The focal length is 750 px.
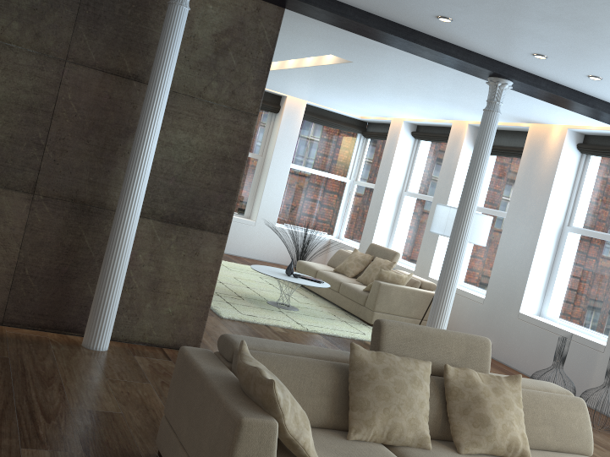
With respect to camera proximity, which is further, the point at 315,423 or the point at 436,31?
the point at 436,31

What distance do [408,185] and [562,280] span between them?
4092 millimetres

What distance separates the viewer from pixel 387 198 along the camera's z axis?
12734 mm

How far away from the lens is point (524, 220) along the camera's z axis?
9.47 m

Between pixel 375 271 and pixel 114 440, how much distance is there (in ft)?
22.2

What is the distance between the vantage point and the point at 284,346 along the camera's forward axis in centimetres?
400

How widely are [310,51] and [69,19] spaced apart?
336 cm

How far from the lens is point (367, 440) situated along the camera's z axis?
12.4 ft

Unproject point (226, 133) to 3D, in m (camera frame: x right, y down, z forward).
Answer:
(-0.63, -0.76, 6.00)

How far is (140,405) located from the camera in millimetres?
4637

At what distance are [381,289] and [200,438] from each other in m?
6.26

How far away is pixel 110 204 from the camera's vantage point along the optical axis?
5.73 metres

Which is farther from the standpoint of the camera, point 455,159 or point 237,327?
point 455,159

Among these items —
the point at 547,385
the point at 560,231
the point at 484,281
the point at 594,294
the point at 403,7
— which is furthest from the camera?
the point at 484,281

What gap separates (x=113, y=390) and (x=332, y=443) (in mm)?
1770

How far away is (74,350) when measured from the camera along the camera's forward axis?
5398mm

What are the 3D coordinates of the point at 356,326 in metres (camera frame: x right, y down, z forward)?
(0.63, 1.20, 9.23)

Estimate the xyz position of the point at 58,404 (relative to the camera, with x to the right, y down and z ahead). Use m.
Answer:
(-1.40, 1.00, 4.31)

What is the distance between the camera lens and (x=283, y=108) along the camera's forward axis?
13385 mm

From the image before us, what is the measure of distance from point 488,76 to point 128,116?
318cm

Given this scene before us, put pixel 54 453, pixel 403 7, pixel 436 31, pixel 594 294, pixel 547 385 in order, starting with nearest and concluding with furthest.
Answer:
1. pixel 54 453
2. pixel 547 385
3. pixel 403 7
4. pixel 436 31
5. pixel 594 294

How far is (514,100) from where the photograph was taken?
8.07 metres

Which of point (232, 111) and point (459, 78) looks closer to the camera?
point (232, 111)
